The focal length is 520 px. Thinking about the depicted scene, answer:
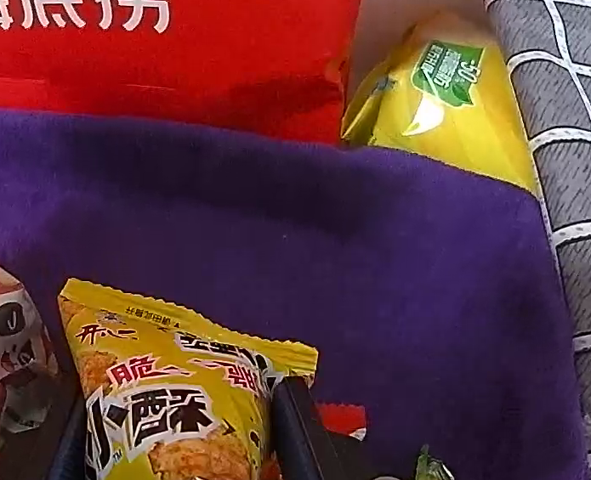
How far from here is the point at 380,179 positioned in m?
0.200

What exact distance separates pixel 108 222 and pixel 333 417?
119mm

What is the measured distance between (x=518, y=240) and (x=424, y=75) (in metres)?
0.080

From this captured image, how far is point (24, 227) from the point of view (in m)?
0.196

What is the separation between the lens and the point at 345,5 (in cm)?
16.6

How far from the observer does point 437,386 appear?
17.2cm

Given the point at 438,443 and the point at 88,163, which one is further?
the point at 88,163

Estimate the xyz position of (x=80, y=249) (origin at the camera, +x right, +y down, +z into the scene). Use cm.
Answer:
(-8.4, 0.3, 19.4)

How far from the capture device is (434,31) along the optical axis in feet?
0.781

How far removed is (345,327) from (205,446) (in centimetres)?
11.3

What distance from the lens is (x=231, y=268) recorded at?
0.647 ft

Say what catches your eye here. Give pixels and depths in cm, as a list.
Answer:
- yellow-green pack (439, 95): 21.1 cm
- yellow snack packet (174, 408): 8.4 cm

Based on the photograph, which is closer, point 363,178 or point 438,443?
point 438,443

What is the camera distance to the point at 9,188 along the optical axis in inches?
8.04

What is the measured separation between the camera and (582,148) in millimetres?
186

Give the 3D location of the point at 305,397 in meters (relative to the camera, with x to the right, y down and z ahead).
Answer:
(0.003, 0.032, 0.104)

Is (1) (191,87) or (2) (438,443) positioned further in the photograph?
(1) (191,87)

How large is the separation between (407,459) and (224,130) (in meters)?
0.137
